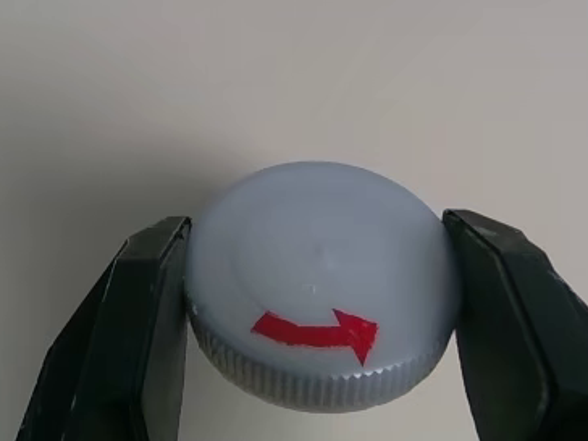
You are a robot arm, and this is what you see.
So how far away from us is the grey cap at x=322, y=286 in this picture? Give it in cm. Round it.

11 cm

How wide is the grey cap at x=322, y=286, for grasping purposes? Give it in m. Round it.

0.05 m

